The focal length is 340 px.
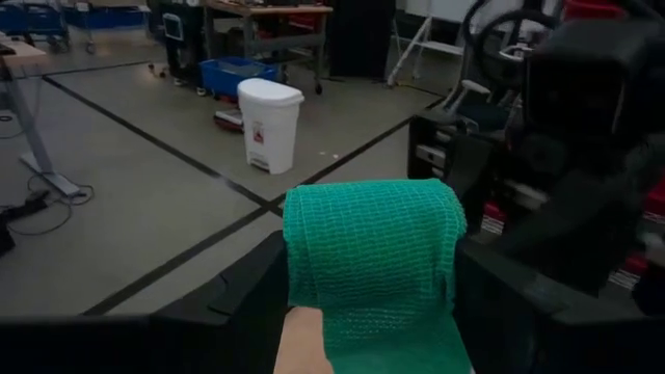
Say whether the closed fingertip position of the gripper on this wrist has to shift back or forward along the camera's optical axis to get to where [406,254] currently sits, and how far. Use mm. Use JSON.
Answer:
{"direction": "back", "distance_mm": 19}

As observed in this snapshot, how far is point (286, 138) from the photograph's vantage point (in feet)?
8.13

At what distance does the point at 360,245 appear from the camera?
0.295ft

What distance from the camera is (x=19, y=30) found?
4.07 m

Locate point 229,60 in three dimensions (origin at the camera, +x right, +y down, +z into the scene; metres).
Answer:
(-0.983, -1.201, 3.117)

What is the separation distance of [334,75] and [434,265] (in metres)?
4.98

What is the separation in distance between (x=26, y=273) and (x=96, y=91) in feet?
8.89

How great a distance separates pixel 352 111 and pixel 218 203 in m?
2.16

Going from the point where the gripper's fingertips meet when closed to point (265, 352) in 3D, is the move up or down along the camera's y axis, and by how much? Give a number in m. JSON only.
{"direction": "down", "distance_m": 0.019}

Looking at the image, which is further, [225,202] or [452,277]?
[225,202]

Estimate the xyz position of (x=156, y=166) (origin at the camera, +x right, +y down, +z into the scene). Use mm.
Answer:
(-1342, -173, 2517)

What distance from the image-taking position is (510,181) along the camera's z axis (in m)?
0.18

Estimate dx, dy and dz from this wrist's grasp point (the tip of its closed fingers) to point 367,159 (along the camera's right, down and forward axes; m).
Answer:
(0.277, -0.286, 2.854)

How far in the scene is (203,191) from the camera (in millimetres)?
2313

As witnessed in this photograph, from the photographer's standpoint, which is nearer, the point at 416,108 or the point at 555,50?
the point at 555,50

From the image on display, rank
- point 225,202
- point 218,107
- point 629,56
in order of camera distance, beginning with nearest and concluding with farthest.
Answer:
1. point 629,56
2. point 225,202
3. point 218,107

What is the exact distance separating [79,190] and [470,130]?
8.580 feet

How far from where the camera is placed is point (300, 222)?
94 mm

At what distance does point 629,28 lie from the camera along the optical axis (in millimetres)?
141

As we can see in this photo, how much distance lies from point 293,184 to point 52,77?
136.07 inches

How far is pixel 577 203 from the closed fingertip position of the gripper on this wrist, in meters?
0.10

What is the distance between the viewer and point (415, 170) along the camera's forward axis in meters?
0.24

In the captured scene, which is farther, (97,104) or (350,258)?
(97,104)

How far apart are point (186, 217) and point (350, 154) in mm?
1498

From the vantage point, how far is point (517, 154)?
179mm

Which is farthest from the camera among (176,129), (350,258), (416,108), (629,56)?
(416,108)

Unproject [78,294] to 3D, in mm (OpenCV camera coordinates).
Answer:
(-1193, 488, 1548)
